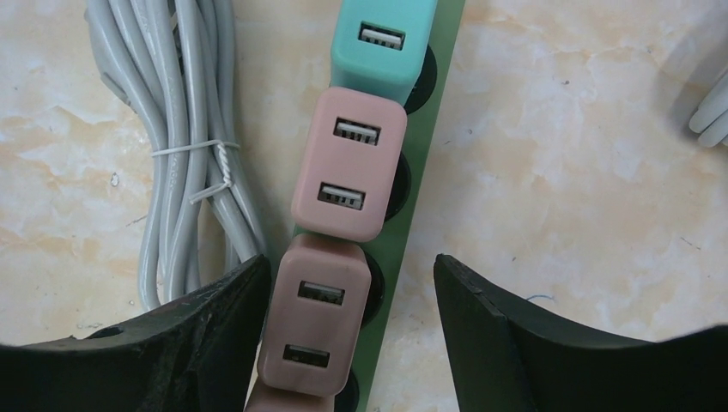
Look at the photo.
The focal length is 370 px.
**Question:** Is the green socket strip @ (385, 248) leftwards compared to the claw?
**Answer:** no

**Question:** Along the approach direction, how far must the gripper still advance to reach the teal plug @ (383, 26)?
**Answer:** 21 mm forward.

